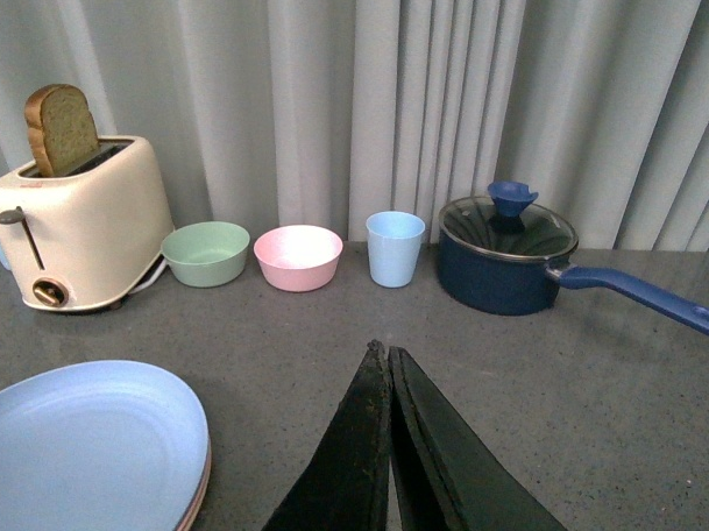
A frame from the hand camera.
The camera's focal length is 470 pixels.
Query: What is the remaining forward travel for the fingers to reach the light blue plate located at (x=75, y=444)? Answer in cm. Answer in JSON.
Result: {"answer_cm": 17.5}
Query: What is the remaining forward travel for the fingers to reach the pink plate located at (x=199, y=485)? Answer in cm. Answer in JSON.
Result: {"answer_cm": 12.4}
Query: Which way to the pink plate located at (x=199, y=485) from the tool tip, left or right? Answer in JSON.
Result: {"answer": "left"}
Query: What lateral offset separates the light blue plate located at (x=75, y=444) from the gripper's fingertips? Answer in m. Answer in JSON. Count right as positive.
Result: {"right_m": -0.225}
